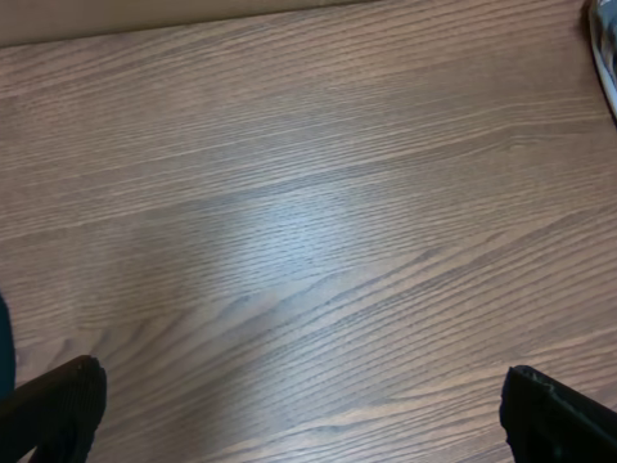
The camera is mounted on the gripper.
real distance the surface at (266, 318) to the surface at (217, 94) ... 8.1 inches.
depth to the surface at (217, 94) ... 15.0 inches.
camera depth of the surface at (359, 217) ... 15.3 inches.
straight-line distance the surface at (250, 28) to the surface at (372, 359) ... 12.9 inches.
the surface at (359, 217) to the surface at (278, 365) dist ... 5.9 inches.
estimated depth of the surface at (372, 359) ... 14.8 inches.
camera depth of the surface at (250, 28) ... 15.5 inches.
